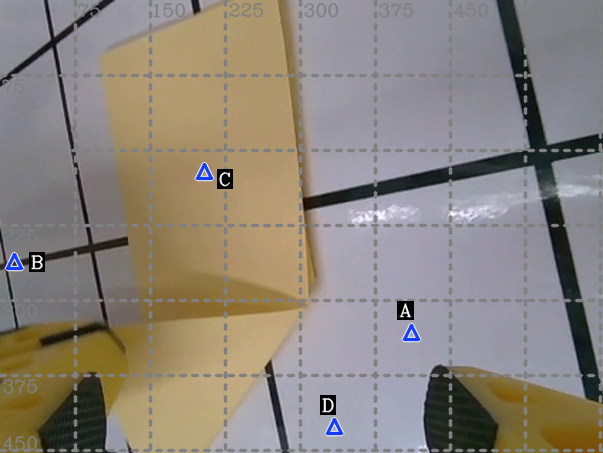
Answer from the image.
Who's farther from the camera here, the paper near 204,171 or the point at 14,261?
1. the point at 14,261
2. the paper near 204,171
1.
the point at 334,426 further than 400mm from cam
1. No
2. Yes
1.
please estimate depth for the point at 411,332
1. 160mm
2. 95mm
1.
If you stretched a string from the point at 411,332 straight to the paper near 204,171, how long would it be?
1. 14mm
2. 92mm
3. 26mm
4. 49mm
2.
